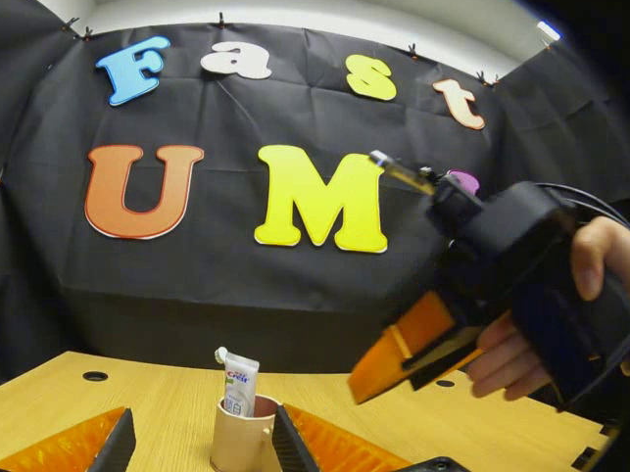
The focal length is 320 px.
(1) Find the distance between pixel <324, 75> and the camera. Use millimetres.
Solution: 941
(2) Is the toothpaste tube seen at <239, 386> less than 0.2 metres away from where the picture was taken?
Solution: No
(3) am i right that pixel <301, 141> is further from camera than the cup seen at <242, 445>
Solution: Yes
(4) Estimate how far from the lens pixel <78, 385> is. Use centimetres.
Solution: 36.3
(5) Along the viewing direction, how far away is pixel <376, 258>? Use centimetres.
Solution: 82.1
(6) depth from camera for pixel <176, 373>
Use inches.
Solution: 21.5
